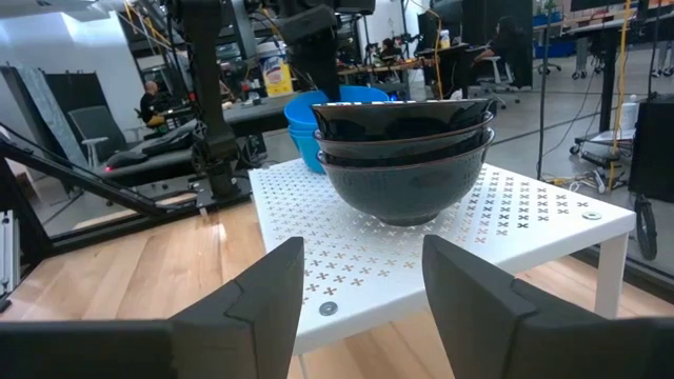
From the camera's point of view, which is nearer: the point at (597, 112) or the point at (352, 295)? point at (352, 295)
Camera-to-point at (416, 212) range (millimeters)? 210
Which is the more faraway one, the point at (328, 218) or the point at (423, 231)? point at (328, 218)
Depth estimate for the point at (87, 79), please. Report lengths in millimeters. 3772
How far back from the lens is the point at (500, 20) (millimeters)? 3468
